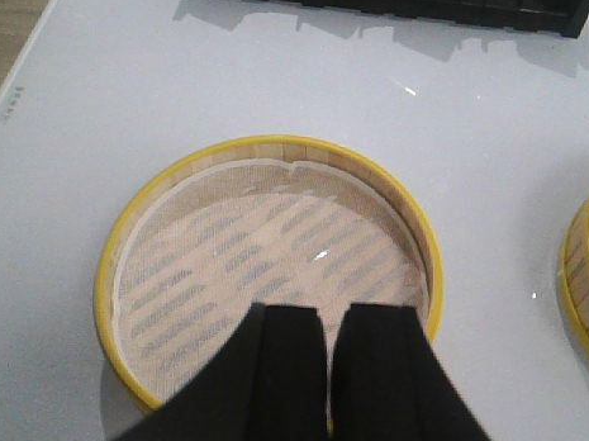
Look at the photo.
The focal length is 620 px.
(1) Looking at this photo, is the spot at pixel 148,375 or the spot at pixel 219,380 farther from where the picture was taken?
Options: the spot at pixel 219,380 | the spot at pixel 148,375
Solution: the spot at pixel 148,375
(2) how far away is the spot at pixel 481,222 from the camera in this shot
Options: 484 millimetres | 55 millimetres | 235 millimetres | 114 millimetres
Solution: 484 millimetres
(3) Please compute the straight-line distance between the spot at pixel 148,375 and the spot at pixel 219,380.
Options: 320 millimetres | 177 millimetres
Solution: 320 millimetres
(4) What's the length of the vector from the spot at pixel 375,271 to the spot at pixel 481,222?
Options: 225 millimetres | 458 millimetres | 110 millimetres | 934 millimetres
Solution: 110 millimetres
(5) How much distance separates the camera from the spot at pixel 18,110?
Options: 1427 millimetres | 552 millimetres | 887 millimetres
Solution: 552 millimetres
